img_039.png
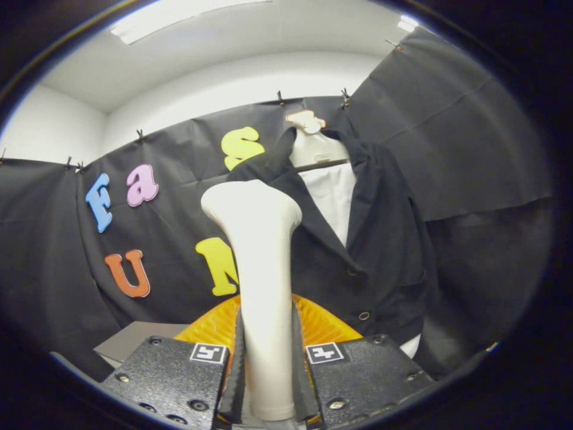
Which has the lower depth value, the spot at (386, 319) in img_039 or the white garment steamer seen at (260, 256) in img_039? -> The white garment steamer seen at (260, 256) in img_039.
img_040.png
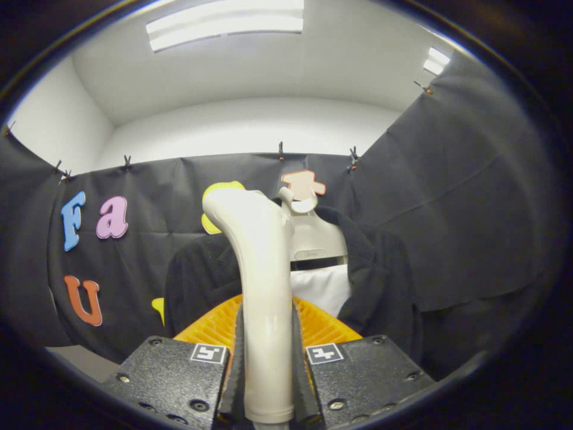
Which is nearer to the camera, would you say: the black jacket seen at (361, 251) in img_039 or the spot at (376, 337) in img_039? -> The spot at (376, 337) in img_039.
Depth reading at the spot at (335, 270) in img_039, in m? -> 0.326 meters.
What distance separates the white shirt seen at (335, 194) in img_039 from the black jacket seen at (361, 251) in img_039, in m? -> 0.136 meters.
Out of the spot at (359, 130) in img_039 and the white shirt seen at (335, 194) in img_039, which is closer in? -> The white shirt seen at (335, 194) in img_039.
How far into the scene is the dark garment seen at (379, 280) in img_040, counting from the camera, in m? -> 0.231 meters.
